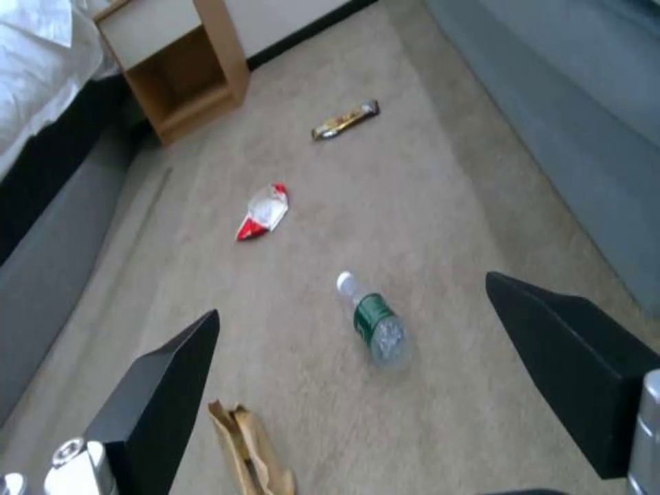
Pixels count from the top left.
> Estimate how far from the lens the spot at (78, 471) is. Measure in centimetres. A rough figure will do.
It's roughly 7 cm from the lens.
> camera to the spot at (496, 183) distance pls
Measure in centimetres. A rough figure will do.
64 cm, roughly.
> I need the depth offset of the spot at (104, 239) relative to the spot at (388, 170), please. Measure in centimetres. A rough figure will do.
Something like 39 cm.
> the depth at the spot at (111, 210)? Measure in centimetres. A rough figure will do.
Looks like 127 cm.
